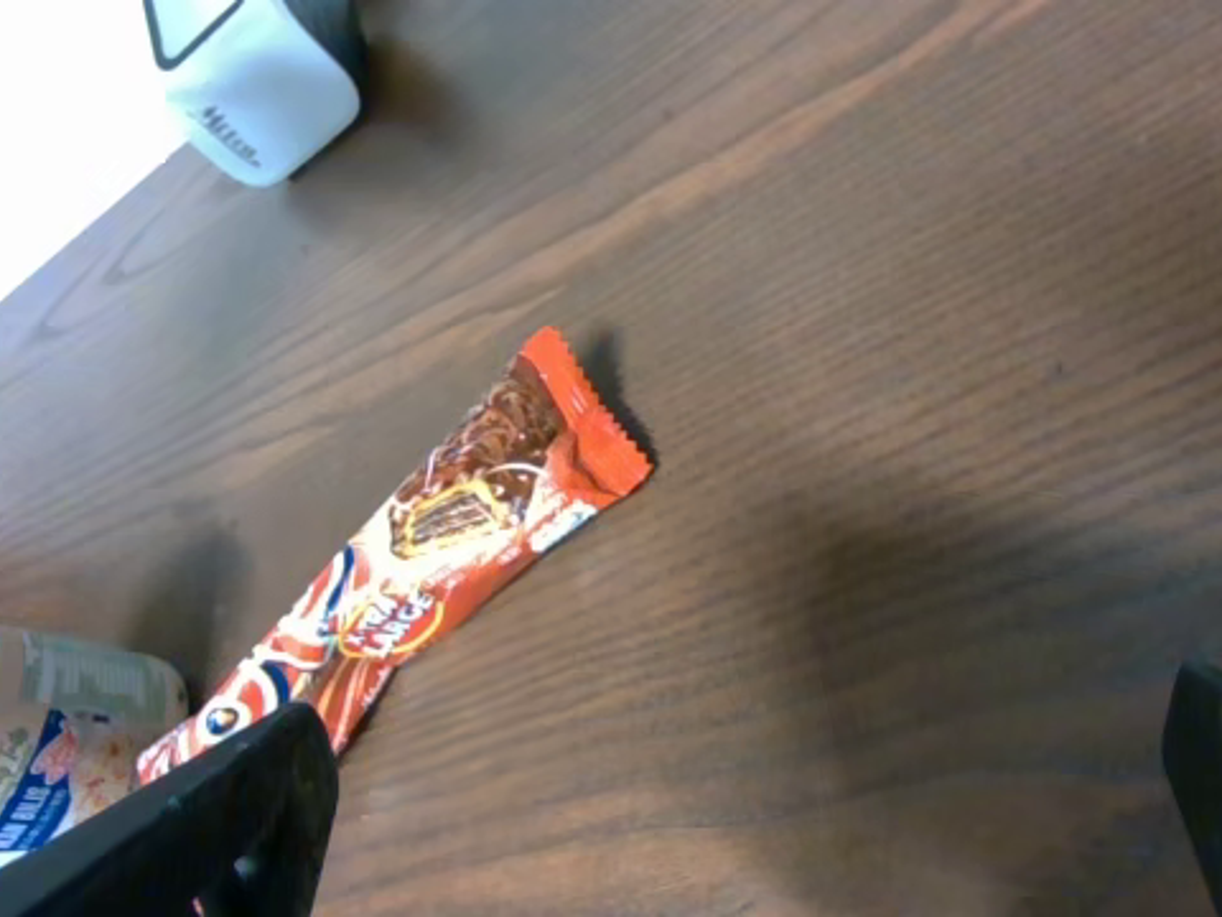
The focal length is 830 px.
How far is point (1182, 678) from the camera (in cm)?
9.2
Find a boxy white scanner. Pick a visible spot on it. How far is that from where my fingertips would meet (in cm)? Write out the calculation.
Where the fingertips would meet: pixel (725, 760), depth ≈ 9.5 cm
Boxy white scanner: pixel (263, 59), depth ≈ 37.4 cm
Ahead = object depth − fingertip depth = 37.4 − 9.5 = 27.9 cm
Right of the fingertips ≈ -21.2 cm
Down from the fingertips ≈ -21.6 cm
Straight-line distance = √(ahead² + right² + down²) = √(27.9² + (-21.2)² + (-21.6)²) = 41.2 cm
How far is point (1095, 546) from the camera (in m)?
0.143
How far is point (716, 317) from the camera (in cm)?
21.7
